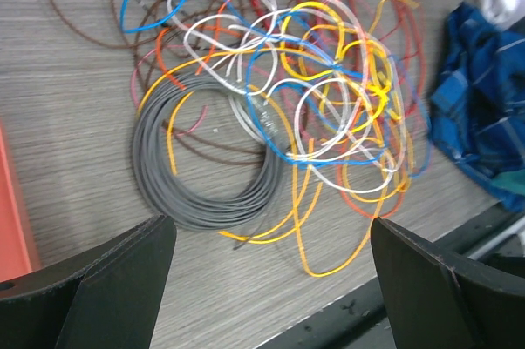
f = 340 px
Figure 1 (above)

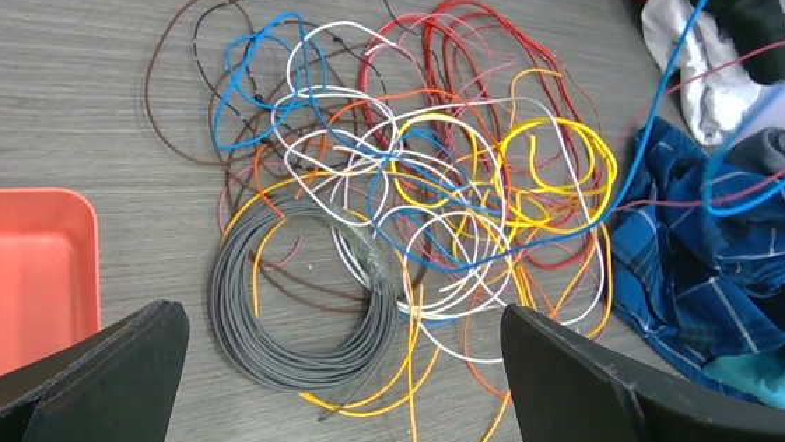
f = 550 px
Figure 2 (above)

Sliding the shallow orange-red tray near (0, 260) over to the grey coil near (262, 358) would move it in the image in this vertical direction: down.
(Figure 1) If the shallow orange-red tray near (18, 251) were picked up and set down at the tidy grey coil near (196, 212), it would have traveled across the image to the right.
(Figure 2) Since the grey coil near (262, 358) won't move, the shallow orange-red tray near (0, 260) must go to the right in the image to meet it.
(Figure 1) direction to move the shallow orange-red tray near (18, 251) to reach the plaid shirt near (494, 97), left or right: right
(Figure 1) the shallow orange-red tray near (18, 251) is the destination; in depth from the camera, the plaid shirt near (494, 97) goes closer
